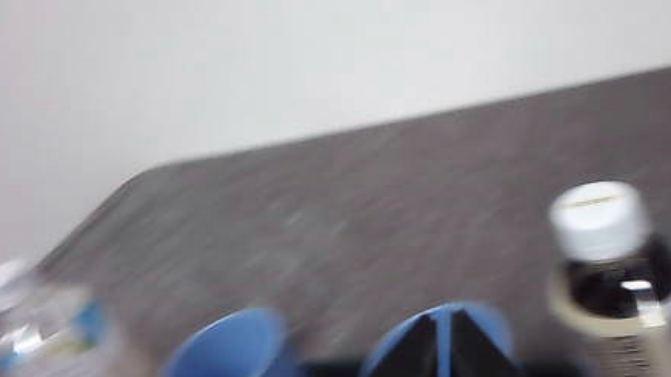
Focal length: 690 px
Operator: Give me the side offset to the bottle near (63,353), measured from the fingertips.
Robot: left 23.1 cm
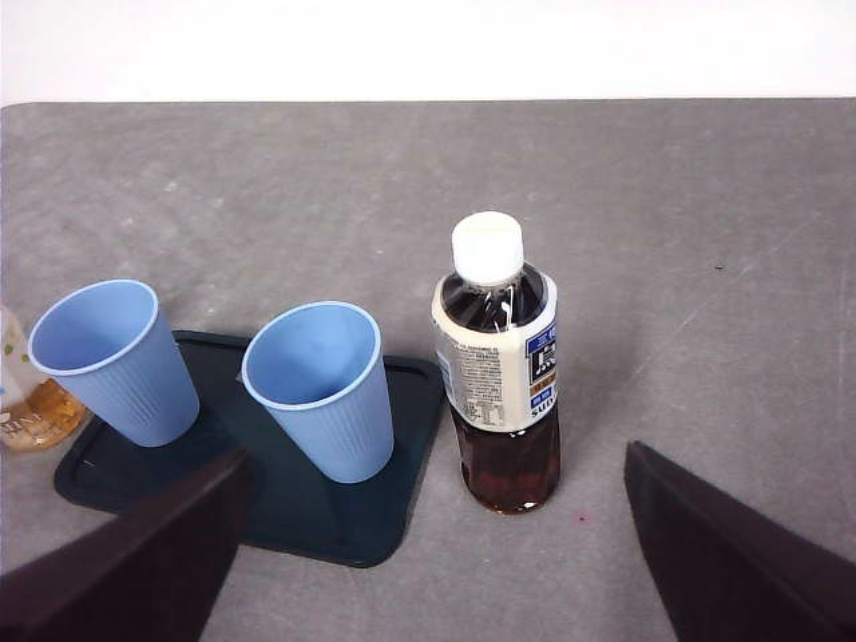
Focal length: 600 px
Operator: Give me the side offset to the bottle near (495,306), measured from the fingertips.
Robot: right 2.4 cm
